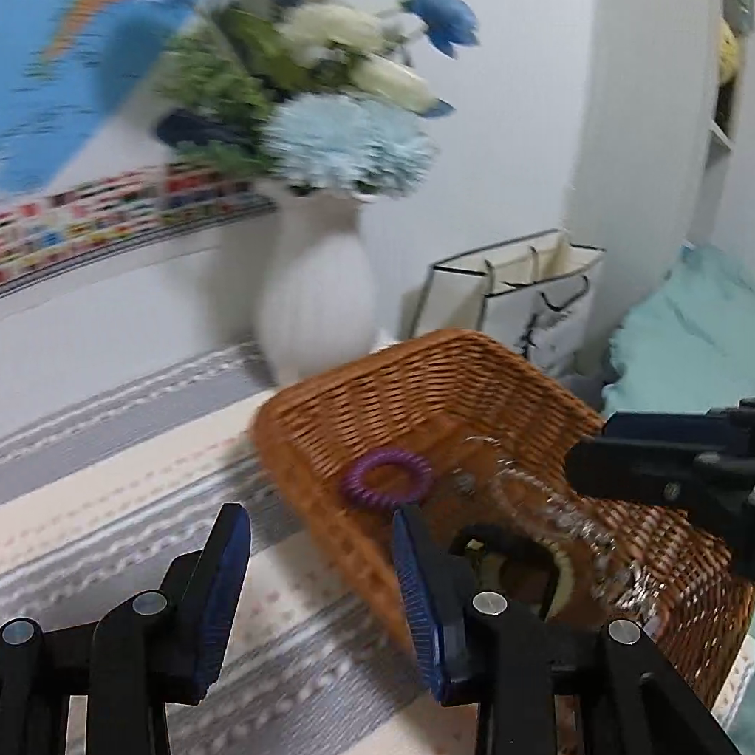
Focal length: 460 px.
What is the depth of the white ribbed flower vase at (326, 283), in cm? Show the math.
Actual size: about 7.6 cm
Opposite edges: (264, 283), (373, 283)
Apparent size = 373 - 264 = 109 px
Depth = focal length * actual size / apparent size = 460 * 7.6 / 109 = 32.1 cm
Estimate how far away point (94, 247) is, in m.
0.283
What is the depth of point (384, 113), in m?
0.233
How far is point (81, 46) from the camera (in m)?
0.193
